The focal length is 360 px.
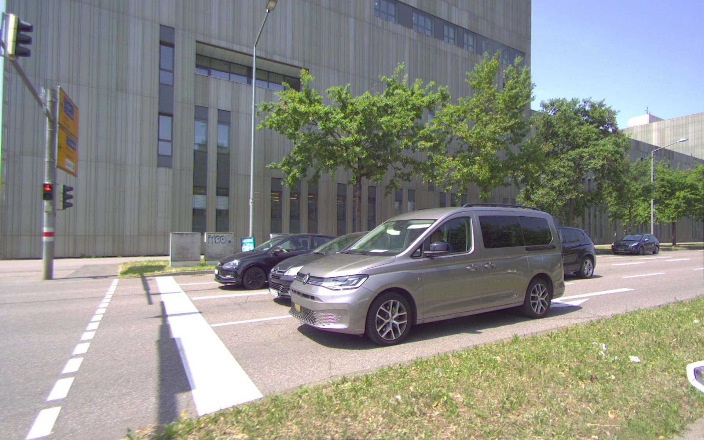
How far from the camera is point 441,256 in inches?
194

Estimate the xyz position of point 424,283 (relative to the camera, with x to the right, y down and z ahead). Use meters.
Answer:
(0.90, 0.74, 4.62)

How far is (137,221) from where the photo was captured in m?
19.8

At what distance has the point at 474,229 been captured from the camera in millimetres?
5376

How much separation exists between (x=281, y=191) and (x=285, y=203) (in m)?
0.81

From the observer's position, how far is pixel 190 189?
21147 millimetres

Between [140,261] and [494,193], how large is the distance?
3009cm

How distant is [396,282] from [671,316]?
4.07 meters

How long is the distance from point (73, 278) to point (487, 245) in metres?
12.8

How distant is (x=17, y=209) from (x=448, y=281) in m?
21.4

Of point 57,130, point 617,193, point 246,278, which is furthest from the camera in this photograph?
point 617,193

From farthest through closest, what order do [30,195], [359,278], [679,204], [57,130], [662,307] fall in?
[679,204] > [30,195] > [57,130] > [662,307] > [359,278]

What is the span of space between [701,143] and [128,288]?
87.0m

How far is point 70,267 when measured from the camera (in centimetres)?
1449

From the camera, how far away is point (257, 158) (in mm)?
23193

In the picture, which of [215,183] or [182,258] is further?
[215,183]

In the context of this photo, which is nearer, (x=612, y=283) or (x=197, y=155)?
(x=612, y=283)

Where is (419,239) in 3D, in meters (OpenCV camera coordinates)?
(0.87, 0.22, 4.86)

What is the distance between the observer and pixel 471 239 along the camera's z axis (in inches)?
209

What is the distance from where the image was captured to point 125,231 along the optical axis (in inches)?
766

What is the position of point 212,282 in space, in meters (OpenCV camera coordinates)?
(-4.14, 1.67, 10.54)

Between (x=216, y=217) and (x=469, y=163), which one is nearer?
(x=216, y=217)

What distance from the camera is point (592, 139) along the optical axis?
2585 centimetres
